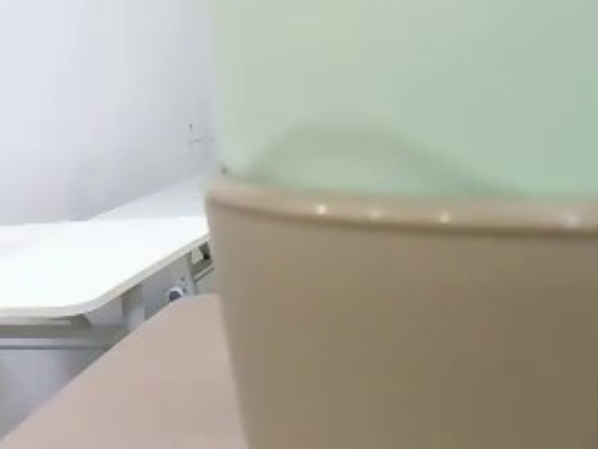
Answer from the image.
Q: Tell me: the point at <172, 32> or the point at <310, 104>, which is nearer the camera?
A: the point at <310, 104>
Q: How far from the point at <353, 100> is the point at <387, 348>?
A: 20 millimeters
Q: Checking: how far is the point at <168, 80> from the point at <368, 210>?
A: 3197 millimeters
Q: Given the point at <168, 80> and the point at <353, 100>, return the one closer to the camera.
A: the point at <353, 100>
Q: Distance of the point at <387, 348> from the lens?
A: 65 millimeters
